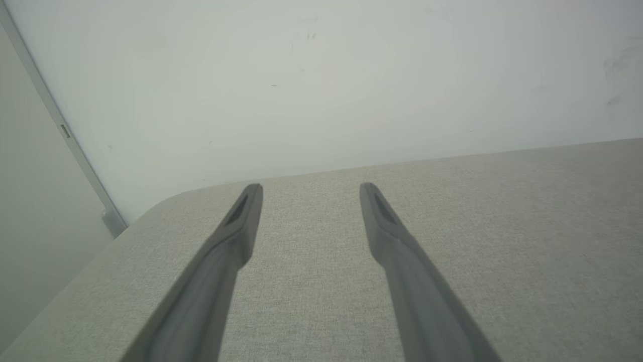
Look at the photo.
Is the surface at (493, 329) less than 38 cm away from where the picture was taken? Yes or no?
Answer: Yes
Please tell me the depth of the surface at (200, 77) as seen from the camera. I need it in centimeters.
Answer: 60.6 cm
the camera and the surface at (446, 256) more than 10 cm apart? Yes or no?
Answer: Yes
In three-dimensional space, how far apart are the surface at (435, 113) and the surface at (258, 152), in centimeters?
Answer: 48.2 cm
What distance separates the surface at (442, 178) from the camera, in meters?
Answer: 0.396 m
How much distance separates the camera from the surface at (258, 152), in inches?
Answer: 27.6 in
